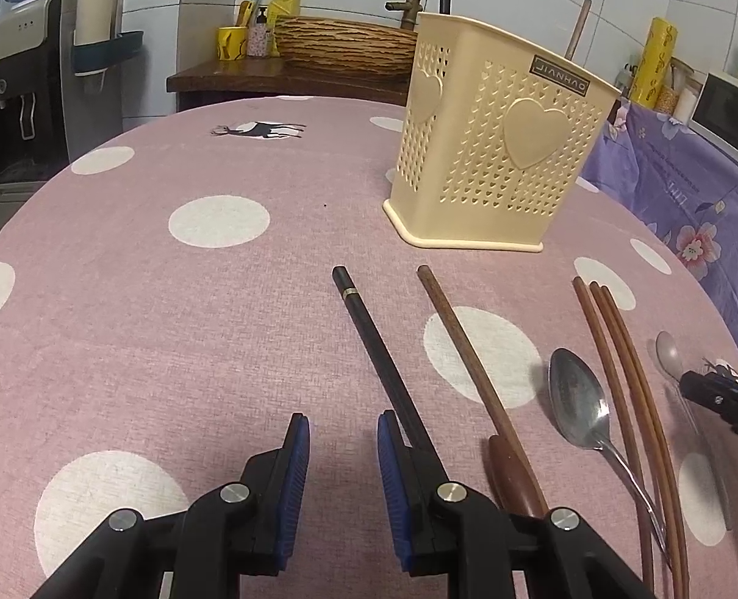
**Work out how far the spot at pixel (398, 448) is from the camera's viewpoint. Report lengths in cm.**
9.5

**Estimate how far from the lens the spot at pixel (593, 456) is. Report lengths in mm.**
154

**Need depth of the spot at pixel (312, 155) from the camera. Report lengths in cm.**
34.6

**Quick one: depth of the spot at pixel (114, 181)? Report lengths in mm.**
258

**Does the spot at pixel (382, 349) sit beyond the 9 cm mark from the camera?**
yes

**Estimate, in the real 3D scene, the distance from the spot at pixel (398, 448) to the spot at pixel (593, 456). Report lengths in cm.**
12.9

